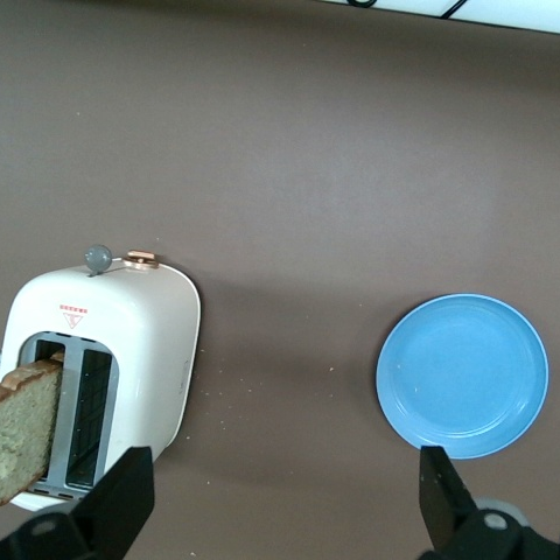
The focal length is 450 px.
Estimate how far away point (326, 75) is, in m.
0.510
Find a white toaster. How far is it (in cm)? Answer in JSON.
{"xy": [131, 340], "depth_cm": 38.0}
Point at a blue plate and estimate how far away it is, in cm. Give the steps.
Location: (463, 372)
Opposite edges: (376, 376), (548, 376)
Size in pixels = 548 − 376 = 172 px
Physical size ≈ 20.0 cm
Distance from the camera = focal length × physical size / size in pixels = 450 × 20.0 / 172 = 52.3 cm
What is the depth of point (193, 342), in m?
0.515
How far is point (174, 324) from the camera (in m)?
0.447
